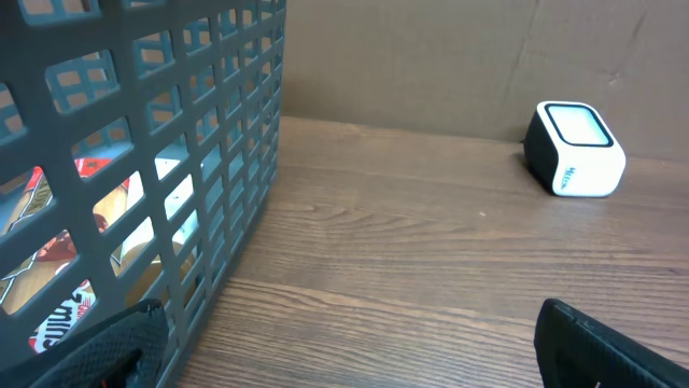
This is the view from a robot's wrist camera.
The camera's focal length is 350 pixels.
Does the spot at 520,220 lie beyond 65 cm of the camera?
No
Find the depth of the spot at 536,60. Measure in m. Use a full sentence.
The camera is separated from the spot at 536,60 by 0.531 m.
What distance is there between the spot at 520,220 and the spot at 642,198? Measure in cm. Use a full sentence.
The straight-line distance between the spot at 520,220 and the spot at 642,198 is 20.1 cm.
